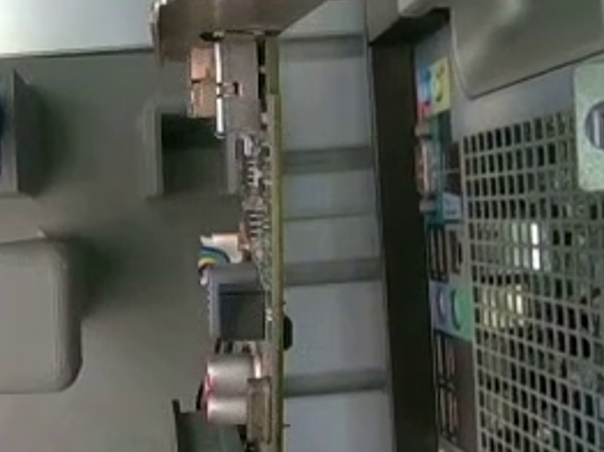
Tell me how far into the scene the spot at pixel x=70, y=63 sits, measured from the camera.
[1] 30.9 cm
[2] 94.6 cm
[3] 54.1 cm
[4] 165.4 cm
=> [1] 30.9 cm
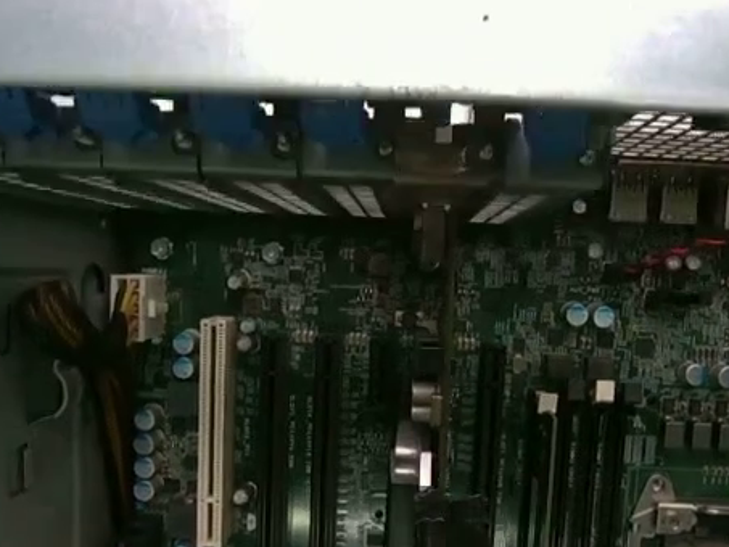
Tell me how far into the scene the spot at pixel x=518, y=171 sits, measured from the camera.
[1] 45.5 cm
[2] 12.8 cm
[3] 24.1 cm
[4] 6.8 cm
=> [2] 12.8 cm
